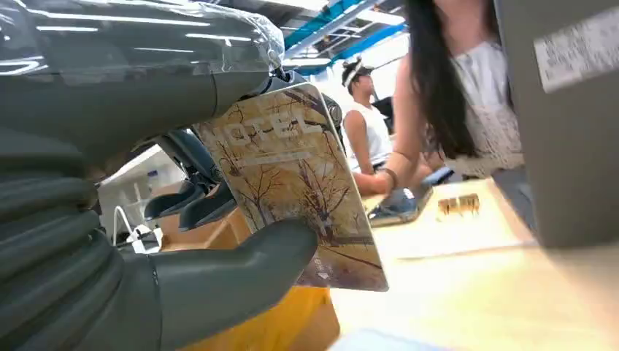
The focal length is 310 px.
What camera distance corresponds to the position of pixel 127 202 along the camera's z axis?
3.851 ft
